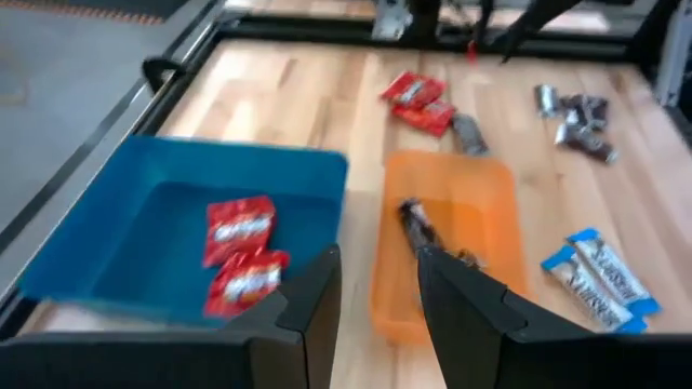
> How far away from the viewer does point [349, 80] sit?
0.561 metres.
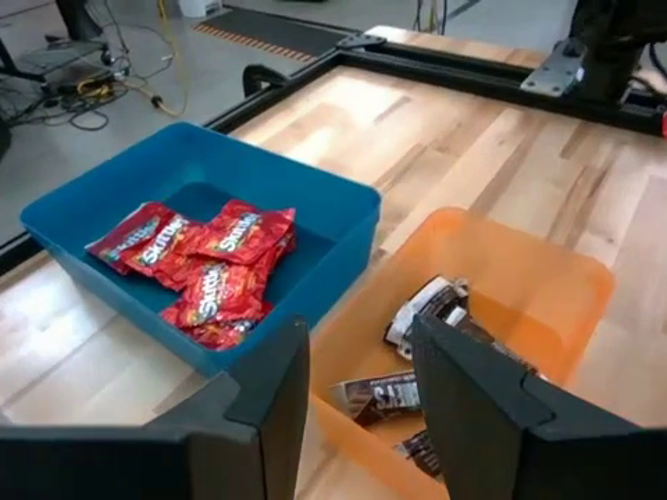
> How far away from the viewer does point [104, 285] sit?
0.314 metres.
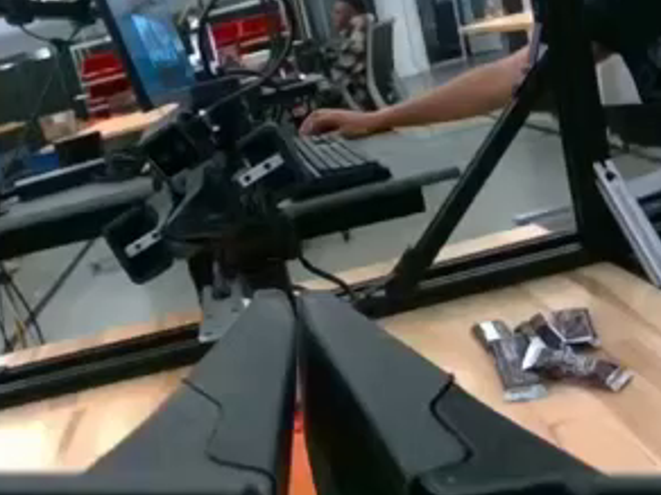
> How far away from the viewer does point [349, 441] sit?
0.077 metres.
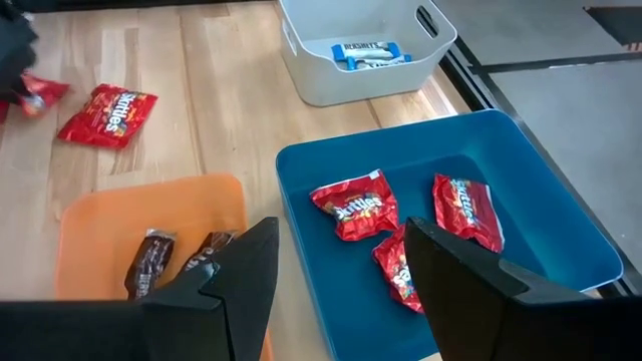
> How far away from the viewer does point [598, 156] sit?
1.593 metres.
